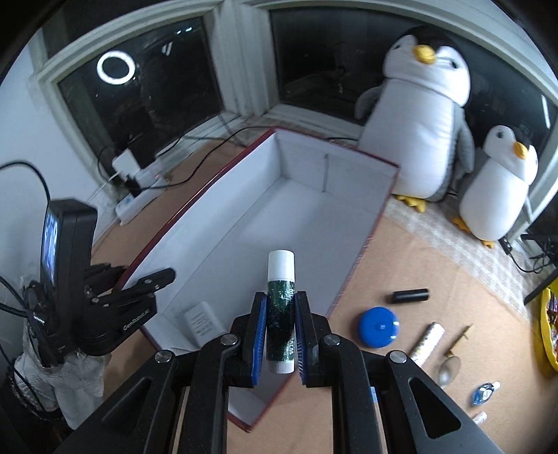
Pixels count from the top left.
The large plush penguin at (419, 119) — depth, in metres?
0.214 metres.
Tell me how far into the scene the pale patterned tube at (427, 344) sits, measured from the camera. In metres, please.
0.196 metres.
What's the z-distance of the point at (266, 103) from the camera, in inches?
19.9 inches.
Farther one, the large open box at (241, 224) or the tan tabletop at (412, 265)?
The large open box.
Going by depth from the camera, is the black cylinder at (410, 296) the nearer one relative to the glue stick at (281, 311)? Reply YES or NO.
NO.
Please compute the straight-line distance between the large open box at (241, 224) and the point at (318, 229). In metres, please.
0.116 metres.
